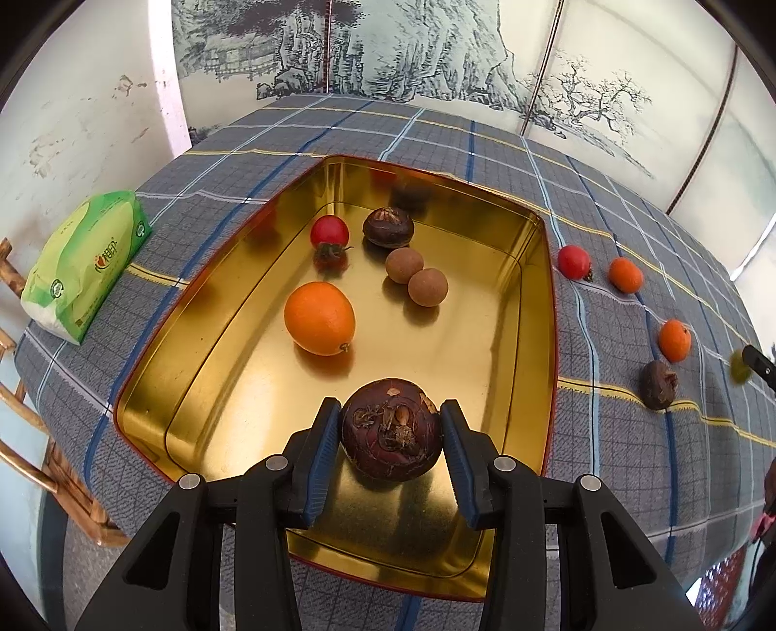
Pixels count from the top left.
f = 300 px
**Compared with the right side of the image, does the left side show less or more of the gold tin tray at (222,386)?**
more

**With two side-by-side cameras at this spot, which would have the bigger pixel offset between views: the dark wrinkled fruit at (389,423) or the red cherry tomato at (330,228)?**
the dark wrinkled fruit

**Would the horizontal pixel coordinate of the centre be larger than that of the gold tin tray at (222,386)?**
yes

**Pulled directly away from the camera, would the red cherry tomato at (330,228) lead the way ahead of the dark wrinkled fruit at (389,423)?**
yes

